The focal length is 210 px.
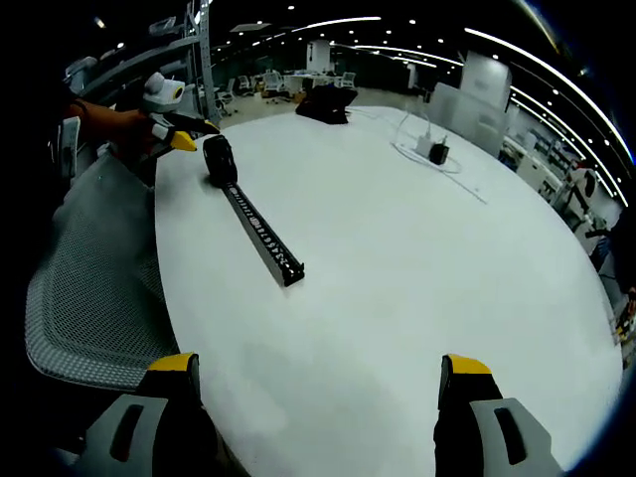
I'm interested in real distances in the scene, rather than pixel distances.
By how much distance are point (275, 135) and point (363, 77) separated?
5.069 m

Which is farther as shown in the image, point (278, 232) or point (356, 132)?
point (356, 132)

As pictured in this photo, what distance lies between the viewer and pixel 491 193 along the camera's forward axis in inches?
14.54

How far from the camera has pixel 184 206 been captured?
0.299 metres

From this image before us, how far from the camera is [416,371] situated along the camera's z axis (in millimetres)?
160

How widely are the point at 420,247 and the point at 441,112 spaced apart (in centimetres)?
112.6

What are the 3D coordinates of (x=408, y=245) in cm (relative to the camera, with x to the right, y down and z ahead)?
(11.4, -0.8, 25.3)

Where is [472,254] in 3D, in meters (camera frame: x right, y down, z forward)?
(0.222, 0.004, 0.248)

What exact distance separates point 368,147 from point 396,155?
0.067m

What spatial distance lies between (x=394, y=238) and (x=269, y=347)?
0.196m

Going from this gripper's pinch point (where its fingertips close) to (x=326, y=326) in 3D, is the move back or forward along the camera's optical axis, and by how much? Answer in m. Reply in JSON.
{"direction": "forward", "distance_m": 0.065}

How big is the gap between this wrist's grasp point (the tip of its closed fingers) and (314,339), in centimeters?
6.0

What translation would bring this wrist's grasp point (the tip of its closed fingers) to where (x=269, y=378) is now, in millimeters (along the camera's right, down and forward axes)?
(-48, 48, 31)

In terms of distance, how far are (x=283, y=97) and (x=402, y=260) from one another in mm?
5000

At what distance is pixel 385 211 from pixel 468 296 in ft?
0.548

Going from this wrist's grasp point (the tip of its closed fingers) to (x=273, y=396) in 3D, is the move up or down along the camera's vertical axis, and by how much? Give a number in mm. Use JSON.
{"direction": "down", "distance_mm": 61}

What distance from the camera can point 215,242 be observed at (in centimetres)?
24.9

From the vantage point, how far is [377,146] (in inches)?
17.64

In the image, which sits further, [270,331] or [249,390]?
[270,331]

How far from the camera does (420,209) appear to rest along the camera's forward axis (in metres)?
0.302

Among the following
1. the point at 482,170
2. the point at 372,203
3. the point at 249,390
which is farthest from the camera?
the point at 482,170

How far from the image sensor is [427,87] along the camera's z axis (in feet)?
11.901

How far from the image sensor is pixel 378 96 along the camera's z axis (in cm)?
373.6

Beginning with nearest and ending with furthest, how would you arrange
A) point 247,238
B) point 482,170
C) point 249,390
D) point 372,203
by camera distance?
point 249,390 → point 247,238 → point 372,203 → point 482,170

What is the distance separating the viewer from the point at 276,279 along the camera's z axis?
0.218 m

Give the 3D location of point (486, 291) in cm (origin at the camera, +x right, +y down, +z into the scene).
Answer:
(22.0, 5.2, 21.1)

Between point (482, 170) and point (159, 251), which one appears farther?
point (482, 170)
